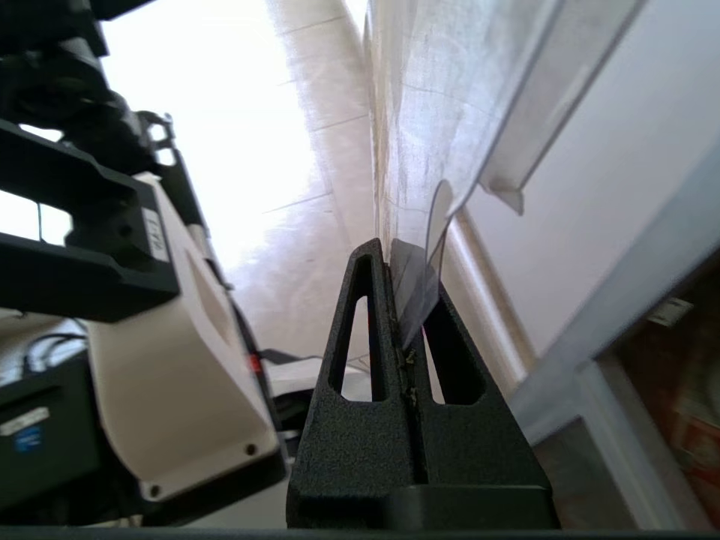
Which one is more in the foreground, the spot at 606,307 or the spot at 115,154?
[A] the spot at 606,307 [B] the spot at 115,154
[A]
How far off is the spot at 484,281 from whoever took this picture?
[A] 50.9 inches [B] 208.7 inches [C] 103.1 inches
[A]
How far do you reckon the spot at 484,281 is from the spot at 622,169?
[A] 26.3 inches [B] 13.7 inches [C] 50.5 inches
[A]
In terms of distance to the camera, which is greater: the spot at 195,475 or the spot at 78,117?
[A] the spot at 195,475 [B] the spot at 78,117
[B]
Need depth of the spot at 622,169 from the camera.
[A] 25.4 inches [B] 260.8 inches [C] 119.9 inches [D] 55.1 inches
[A]
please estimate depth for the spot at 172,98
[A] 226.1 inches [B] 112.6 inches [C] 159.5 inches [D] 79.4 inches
[D]
